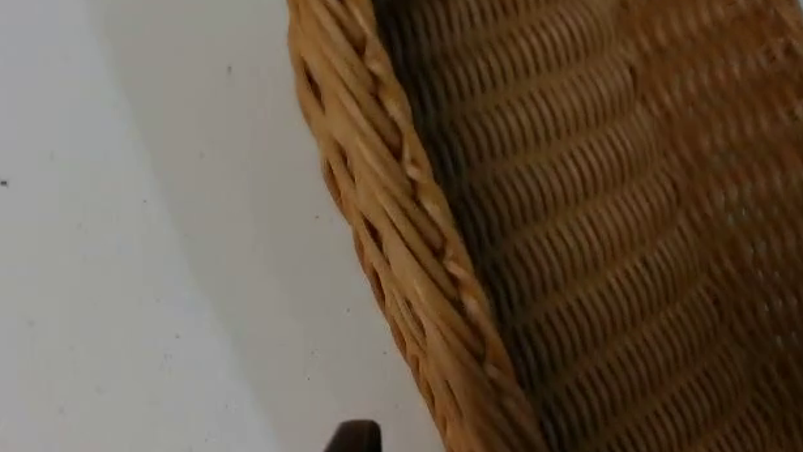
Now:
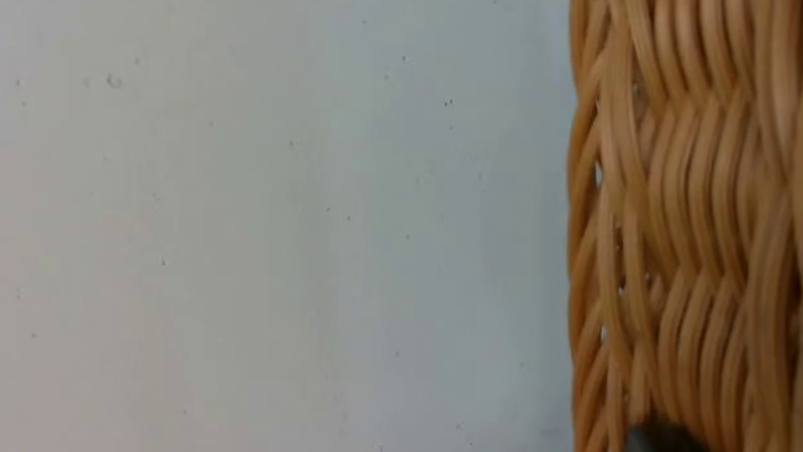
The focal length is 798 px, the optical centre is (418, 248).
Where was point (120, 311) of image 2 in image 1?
out of view
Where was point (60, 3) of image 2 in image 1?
[63, 447]
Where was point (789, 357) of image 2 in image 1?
moved
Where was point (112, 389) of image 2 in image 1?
out of view
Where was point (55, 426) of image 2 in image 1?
out of view
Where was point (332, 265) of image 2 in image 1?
out of view
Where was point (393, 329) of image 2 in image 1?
out of view
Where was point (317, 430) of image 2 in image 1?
out of view
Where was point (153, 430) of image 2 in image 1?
out of view
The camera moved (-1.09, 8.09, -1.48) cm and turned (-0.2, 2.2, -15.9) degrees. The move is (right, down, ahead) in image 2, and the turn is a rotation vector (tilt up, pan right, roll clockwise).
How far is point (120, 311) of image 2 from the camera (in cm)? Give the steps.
Match in image 1: out of view, so can't triangulate
Depth by eye ≈ 20.7 cm
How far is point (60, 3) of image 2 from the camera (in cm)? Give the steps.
Match in image 1: (63, 447)
Lens distortion: small
Corrected for the turn = (63, 447) rotated by (0.2, -2.2, 15.9) degrees = (-15, 337)
Parallax in y = 337 − 3 = 334 px
Pixels from centre = 337 − 248 = 89 px
Depth = (focal length × move down − pixels from centre × move ahead) / parallax = (798 × 8.09 − 89 × (-1.48)) / 334 = (6455.82 − (-131.72)) / 334 = 6587.54 / 334 = 19.7 cm
